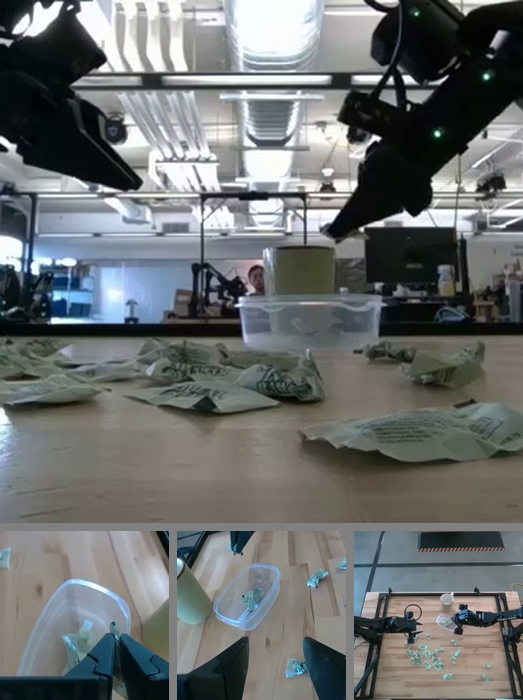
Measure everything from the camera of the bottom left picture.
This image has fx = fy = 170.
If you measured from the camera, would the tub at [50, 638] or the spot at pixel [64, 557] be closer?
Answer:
The tub at [50, 638].
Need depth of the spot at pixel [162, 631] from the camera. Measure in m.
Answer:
0.205 metres.
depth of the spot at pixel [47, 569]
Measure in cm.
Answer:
25.9 centimetres.
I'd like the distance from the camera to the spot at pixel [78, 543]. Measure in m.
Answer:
0.300 metres.
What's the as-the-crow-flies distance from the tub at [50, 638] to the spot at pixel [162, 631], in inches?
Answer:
5.5 inches.
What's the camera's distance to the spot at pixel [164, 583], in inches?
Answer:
12.6 inches.
